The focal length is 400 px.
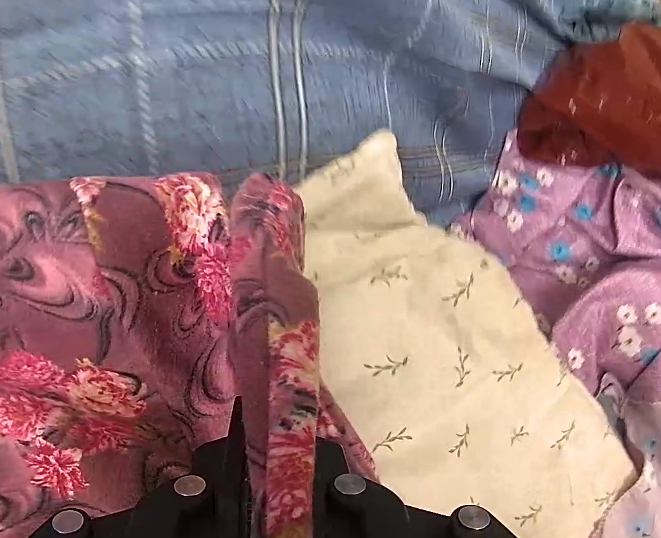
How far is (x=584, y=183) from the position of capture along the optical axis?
39.9 cm

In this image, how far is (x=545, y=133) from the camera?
387 millimetres

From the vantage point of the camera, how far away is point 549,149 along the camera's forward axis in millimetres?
387

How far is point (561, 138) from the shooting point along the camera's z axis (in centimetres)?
37.7

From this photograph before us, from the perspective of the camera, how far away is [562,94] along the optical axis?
1.221 ft

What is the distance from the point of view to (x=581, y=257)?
0.400 metres

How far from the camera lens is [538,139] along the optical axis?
391 millimetres

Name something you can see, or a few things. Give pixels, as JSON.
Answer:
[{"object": "blue plaid blanket", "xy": [134, 30]}, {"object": "pink floral garment", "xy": [50, 328]}, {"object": "cream cloth", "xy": [445, 328]}, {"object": "purple flowered garment", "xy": [652, 289]}, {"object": "dark red cloth", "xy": [652, 108]}]

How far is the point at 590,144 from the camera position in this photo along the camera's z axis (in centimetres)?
35.7
